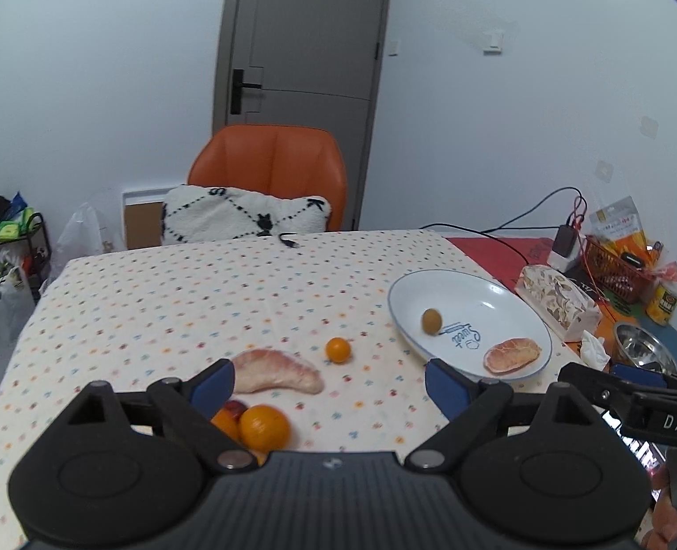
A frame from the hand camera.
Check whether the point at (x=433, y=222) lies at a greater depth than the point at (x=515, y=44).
Yep

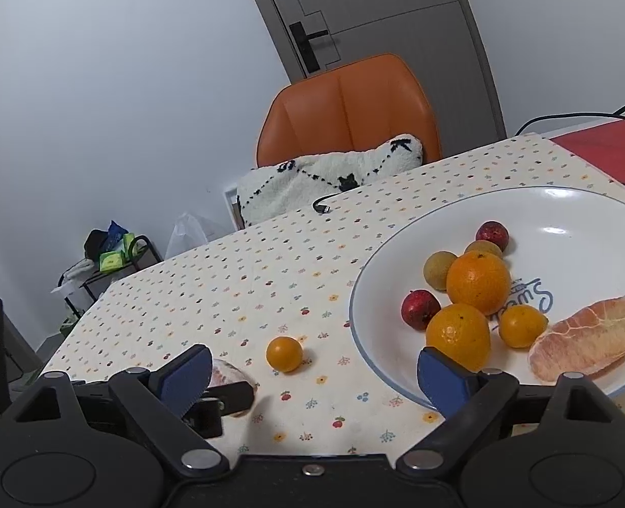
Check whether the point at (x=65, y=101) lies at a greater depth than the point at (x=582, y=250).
Yep

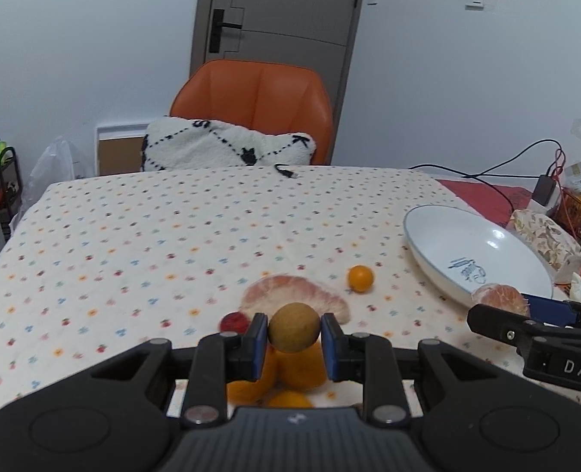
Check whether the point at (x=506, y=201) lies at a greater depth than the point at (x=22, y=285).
Yep

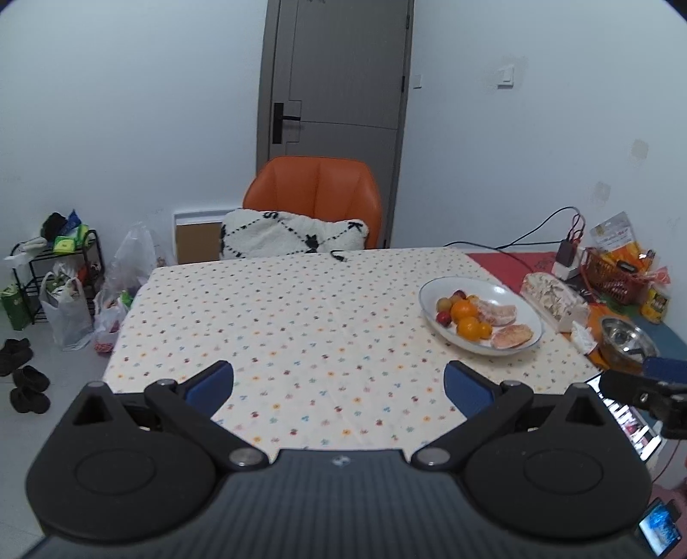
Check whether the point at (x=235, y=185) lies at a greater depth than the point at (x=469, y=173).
Yep

